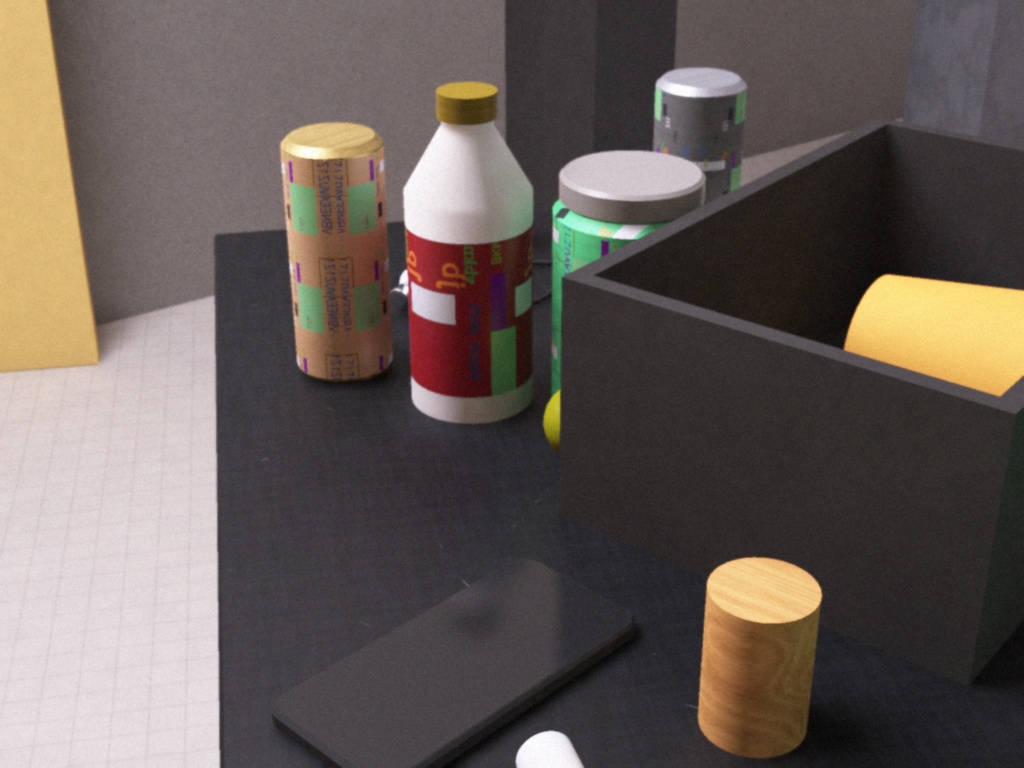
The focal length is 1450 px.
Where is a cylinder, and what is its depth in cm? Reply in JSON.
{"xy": [758, 656], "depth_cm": 50.9}
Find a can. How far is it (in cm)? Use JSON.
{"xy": [338, 251], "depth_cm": 75.9}
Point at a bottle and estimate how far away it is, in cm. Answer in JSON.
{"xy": [469, 266], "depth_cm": 71.8}
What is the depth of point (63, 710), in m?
1.901
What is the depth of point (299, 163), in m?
0.741
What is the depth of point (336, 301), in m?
0.771
